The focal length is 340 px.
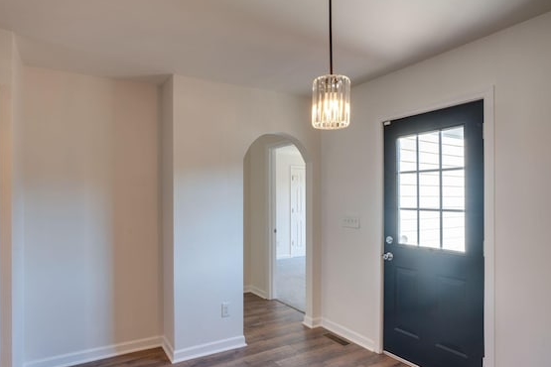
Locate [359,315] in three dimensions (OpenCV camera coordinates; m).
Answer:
(0.80, 1.26, 3.28)

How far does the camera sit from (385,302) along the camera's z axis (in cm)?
308

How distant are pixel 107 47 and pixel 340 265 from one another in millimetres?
2823

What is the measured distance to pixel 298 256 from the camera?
7.73 m

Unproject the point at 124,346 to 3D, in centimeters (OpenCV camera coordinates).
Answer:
(-135, 146, 298)

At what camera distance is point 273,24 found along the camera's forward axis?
6.95 ft

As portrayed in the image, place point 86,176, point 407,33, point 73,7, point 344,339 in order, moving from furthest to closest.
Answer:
point 344,339 > point 86,176 > point 407,33 > point 73,7

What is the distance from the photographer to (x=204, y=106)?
3072mm

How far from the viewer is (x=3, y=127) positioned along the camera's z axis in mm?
2063

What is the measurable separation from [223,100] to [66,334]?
2444mm

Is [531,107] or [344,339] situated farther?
[344,339]

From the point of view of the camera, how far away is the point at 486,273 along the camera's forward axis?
7.75 ft

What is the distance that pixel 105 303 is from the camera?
293 centimetres

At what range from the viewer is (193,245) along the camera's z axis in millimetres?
2963

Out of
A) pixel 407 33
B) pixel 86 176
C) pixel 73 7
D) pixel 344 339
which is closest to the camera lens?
pixel 73 7

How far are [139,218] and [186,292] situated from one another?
0.80 metres

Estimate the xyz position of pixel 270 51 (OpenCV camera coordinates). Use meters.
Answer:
(-0.04, -0.98, 2.51)

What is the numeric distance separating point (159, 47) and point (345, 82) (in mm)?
1452

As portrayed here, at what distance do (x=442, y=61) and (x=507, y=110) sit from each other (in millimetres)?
631

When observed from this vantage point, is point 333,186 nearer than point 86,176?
No

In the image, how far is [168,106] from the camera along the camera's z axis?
9.92 feet

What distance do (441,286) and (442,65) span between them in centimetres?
168

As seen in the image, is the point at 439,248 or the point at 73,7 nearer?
the point at 73,7
